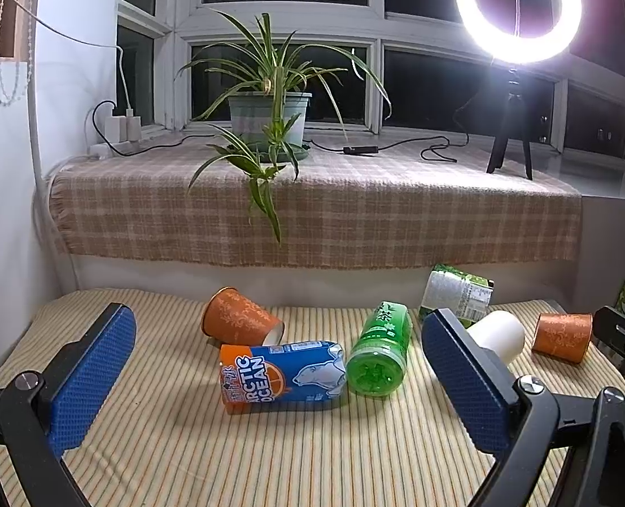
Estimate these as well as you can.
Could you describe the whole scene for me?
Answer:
Several drink containers and paper cups lie on their sides on a striped fabric surface, with gripper fingers coming in from both sides. Behind them is a ledge covered by a checked cloth, holding a potted plant and a lamp on a tripod. The windows at the back look dark, as if it were night outside.
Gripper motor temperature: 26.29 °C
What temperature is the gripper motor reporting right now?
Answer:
26.29 °C
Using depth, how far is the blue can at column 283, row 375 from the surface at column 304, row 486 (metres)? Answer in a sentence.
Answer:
They're about 0.112 m apart.
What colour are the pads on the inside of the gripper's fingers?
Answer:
Dark blue
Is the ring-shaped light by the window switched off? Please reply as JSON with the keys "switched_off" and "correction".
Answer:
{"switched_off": false, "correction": "The ring-shaped light is on and glowing bright white."}
